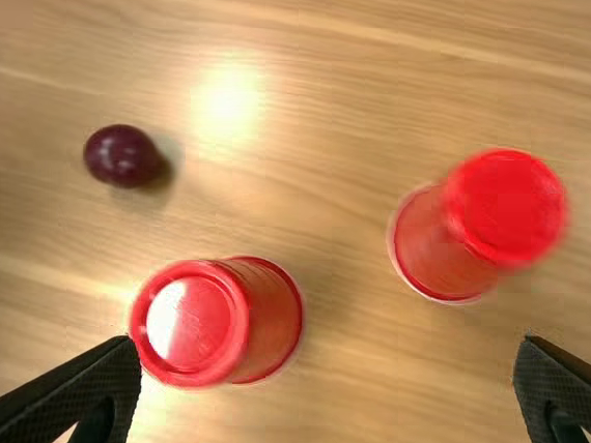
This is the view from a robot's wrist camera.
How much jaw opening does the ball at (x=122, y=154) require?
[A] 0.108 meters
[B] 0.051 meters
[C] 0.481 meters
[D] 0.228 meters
B
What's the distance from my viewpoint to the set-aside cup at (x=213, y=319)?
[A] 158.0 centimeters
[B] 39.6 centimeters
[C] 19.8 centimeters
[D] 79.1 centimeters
C
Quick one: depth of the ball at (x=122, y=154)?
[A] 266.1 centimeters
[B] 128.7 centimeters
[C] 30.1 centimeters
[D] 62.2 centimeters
C
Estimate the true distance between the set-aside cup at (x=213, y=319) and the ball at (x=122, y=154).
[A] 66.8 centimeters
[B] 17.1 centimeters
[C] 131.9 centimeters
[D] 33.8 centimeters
B
